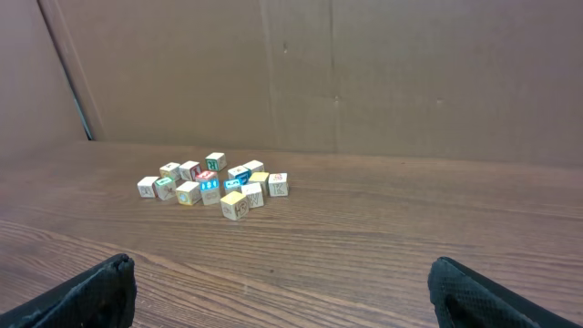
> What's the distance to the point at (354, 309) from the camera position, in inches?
Depth: 11.5 in.
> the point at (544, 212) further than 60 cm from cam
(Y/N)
N.
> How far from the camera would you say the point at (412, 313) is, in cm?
Maybe 28.1 cm.
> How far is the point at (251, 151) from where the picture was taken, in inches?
The camera is 28.3 in from the point at (251, 151).
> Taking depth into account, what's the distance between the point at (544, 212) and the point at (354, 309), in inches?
Roughly 12.2 in.
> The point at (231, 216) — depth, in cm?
Roughly 45.6 cm from the viewpoint.
